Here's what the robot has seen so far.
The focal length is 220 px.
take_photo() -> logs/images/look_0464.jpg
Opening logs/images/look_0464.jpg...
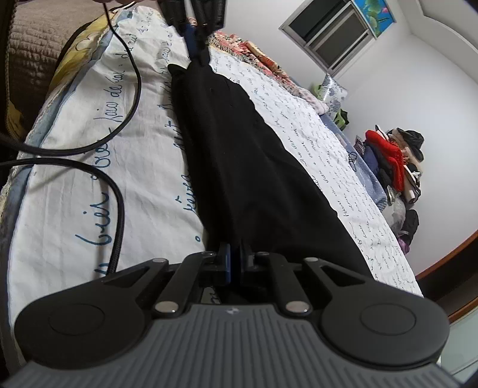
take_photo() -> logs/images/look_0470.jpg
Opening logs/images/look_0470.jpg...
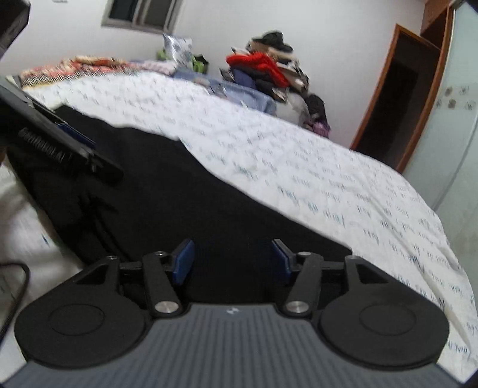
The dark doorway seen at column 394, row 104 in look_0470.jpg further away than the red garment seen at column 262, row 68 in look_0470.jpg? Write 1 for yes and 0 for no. 1
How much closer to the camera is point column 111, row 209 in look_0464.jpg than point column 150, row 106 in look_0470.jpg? 0.4 m.
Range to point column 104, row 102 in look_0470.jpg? 0.5 m.
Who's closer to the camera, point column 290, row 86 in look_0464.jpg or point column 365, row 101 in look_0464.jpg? Point column 290, row 86 in look_0464.jpg.
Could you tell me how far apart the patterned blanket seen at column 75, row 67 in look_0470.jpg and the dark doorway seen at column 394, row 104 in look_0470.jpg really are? 4.5 m.
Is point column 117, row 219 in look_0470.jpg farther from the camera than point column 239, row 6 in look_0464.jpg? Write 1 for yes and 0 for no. 0
